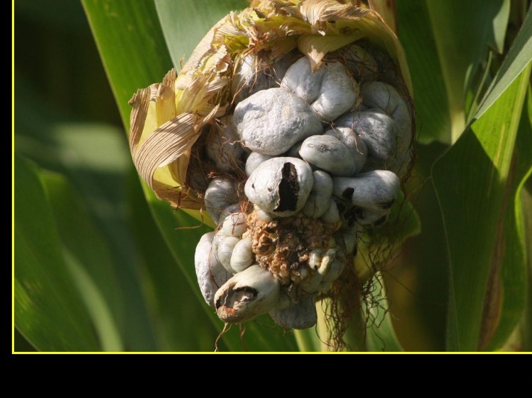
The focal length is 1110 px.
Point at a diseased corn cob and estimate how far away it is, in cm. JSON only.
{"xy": [279, 146], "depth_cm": 50.0}
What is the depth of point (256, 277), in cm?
49.7
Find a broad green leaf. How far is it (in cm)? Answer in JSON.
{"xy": [477, 208], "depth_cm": 61.2}
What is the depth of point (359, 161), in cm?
50.4
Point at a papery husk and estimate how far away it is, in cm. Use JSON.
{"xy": [214, 74], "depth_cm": 53.1}
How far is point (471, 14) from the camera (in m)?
0.66
